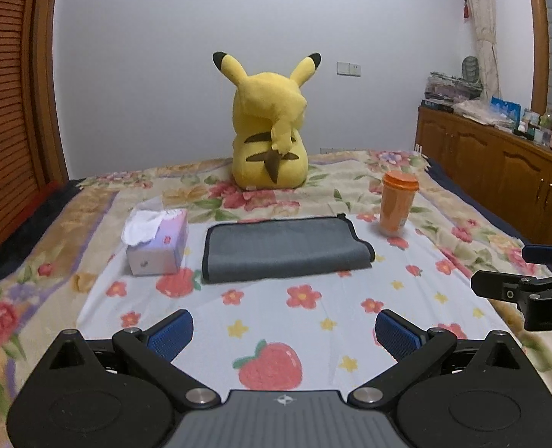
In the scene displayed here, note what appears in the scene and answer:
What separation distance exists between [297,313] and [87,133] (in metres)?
1.884

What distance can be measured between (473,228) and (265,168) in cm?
62.3

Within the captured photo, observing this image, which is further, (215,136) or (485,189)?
(215,136)

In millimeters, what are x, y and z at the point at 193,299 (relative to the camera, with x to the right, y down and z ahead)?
(-128, 115, 414)

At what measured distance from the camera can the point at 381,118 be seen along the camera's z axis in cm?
183.6

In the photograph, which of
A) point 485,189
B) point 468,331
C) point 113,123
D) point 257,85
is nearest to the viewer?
point 468,331

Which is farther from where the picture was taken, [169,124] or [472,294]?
[169,124]

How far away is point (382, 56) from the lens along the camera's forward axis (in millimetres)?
1604

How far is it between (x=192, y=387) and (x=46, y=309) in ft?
1.645

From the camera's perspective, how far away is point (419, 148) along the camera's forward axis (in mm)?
1853

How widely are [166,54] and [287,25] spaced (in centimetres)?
75.5

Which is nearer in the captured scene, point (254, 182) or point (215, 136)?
point (254, 182)

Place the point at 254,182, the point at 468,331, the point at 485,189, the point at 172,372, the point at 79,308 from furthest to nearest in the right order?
1. the point at 485,189
2. the point at 254,182
3. the point at 79,308
4. the point at 468,331
5. the point at 172,372

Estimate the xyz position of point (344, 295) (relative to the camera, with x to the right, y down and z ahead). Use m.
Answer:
(0.108, 0.111, 0.427)

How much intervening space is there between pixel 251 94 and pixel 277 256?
47.5 cm

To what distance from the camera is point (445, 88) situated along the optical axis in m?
1.524

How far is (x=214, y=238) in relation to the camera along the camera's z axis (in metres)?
0.555

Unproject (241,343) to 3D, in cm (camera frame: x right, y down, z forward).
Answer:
(-4.5, 15.4, 34.4)

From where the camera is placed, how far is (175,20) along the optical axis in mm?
1315

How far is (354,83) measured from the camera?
5.557 feet

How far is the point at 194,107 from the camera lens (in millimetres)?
1617

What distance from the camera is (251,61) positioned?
1542 mm

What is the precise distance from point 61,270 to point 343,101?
181.4 centimetres
